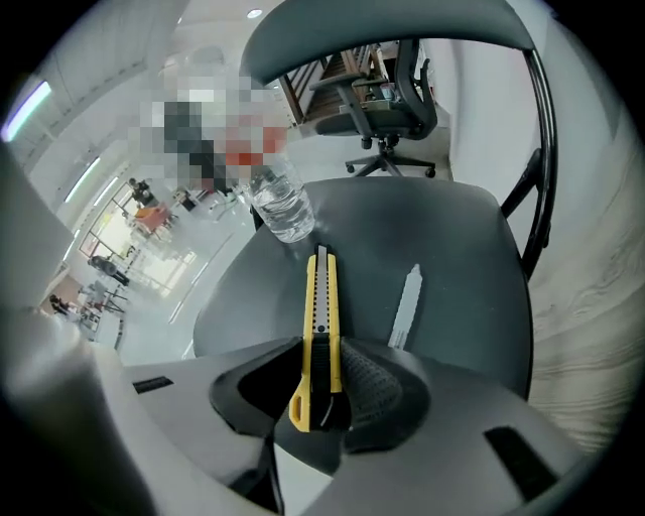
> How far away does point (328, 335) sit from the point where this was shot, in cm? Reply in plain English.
The distance between the lens and point (328, 335) is 10.6 cm.
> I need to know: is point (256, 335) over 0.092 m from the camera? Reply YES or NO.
YES
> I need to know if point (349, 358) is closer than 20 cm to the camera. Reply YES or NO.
YES
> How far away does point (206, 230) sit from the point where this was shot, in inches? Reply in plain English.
Point (206, 230) appears at a camera distance of 65.7 in.
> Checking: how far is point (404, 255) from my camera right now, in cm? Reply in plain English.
From the viewpoint of this photo, point (404, 255) is 14.2 cm away.
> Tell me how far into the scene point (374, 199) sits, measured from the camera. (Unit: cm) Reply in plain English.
The distance from the camera to point (374, 199) is 21.0 cm.
